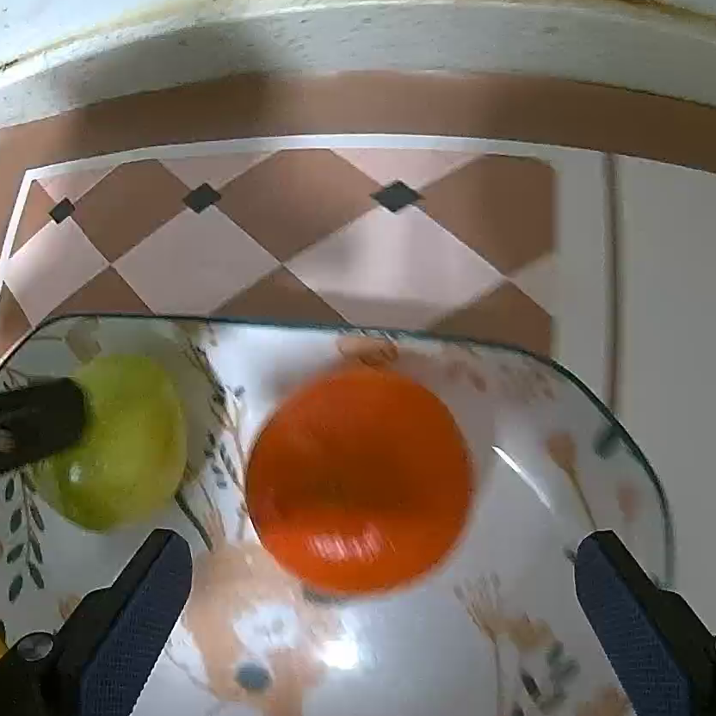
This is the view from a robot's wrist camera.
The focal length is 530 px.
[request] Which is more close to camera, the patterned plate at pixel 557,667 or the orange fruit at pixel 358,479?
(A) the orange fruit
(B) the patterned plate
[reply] (A) the orange fruit
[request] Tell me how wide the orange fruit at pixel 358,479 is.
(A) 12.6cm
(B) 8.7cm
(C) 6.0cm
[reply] (C) 6.0cm
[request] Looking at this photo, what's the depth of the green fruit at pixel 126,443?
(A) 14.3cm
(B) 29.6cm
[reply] (A) 14.3cm
